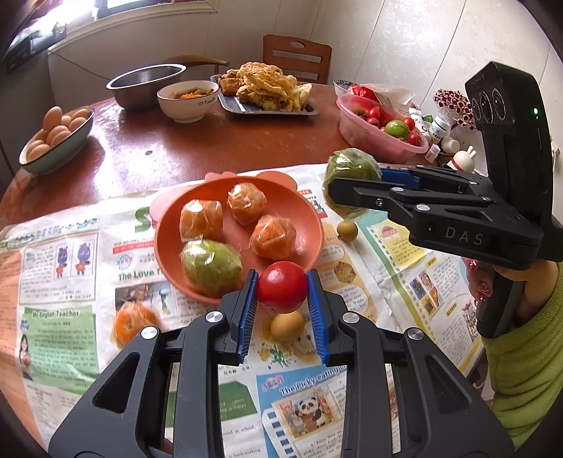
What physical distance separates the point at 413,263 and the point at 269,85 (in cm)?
40.0

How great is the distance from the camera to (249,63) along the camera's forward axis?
0.374 m

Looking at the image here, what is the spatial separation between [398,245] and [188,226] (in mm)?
248

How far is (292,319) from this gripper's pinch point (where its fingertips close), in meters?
0.045

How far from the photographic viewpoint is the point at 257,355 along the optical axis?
152mm

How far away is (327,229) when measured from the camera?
0.245 m

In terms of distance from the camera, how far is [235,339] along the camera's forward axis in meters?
0.071

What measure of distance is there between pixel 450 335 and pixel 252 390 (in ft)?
0.802

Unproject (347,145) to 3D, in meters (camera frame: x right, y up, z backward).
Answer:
(0.127, 0.156, -0.387)

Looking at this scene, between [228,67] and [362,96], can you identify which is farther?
[228,67]

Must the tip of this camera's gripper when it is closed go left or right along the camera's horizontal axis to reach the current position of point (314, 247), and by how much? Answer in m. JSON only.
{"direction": "right", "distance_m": 0.031}

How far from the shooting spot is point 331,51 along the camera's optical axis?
921mm

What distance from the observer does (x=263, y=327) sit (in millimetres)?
168

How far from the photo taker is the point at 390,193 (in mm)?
112

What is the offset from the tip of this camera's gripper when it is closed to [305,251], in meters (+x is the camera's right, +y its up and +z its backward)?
(0.023, 0.011, -0.074)

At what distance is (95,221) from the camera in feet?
0.586

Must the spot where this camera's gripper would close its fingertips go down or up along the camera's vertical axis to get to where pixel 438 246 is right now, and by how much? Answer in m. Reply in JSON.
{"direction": "up", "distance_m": 0.025}

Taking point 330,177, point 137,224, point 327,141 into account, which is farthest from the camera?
point 327,141

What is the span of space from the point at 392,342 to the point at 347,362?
0.064ft

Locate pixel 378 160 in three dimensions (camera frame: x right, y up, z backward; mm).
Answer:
(180, 121, -361)

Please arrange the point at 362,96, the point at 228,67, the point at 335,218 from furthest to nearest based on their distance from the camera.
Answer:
the point at 228,67, the point at 362,96, the point at 335,218

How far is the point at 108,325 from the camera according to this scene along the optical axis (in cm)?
13.0

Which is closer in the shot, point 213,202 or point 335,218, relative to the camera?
point 213,202

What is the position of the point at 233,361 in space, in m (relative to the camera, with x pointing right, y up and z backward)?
(-0.017, -0.049, -0.066)

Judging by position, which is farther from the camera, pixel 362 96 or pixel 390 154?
pixel 362 96

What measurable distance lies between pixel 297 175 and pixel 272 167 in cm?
3.7

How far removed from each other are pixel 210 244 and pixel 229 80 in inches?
18.07
